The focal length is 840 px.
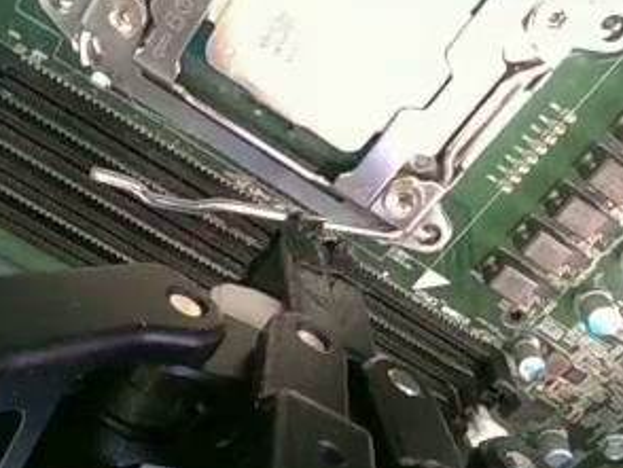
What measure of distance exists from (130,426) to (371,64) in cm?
9.4

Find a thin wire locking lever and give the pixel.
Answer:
(174,202)

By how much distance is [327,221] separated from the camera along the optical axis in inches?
7.64

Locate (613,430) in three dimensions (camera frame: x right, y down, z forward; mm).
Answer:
(80, 53, 225)

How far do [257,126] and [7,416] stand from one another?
0.106 meters

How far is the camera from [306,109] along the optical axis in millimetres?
174

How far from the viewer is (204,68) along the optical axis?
0.573ft

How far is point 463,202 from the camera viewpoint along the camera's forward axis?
0.193 metres

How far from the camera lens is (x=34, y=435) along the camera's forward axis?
0.092 m

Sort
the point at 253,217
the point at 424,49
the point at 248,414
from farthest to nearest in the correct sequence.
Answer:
the point at 253,217 > the point at 424,49 > the point at 248,414

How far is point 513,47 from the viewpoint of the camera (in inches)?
6.89

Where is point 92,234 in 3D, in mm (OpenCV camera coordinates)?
(-51, 0, 193)

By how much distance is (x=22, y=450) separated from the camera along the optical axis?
0.091 metres

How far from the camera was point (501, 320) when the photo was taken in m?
0.208

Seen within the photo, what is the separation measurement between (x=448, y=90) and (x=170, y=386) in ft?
0.314

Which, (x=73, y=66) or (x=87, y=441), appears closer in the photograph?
(x=87, y=441)

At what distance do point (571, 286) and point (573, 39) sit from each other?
6.0 centimetres

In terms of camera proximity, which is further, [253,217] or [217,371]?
[253,217]
